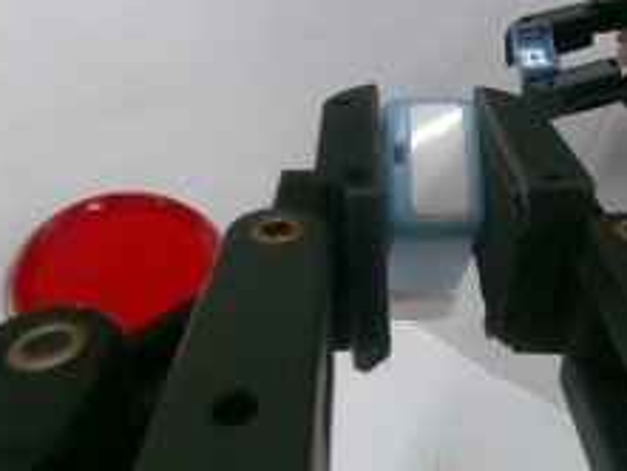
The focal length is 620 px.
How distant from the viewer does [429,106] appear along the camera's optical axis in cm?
10.6

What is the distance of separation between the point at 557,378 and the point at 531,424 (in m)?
0.025

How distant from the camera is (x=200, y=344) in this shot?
0.063m

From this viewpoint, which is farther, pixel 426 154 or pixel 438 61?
pixel 438 61

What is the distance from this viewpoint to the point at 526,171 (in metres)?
0.083

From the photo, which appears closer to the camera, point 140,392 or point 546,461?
point 140,392

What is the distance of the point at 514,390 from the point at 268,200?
137 millimetres

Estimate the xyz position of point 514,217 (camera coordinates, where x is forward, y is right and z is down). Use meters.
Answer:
(0.085, 0.029, -0.003)

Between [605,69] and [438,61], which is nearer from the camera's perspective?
[605,69]

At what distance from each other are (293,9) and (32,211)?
0.204m

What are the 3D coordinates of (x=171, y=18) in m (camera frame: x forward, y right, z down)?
(0.362, -0.082, -0.127)

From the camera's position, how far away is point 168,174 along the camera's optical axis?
0.292m

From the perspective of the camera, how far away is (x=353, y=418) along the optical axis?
0.761 feet

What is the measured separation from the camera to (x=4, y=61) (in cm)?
32.2

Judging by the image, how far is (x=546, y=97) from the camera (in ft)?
0.806

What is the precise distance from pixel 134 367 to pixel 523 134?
0.211 ft

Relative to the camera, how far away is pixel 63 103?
0.310 meters
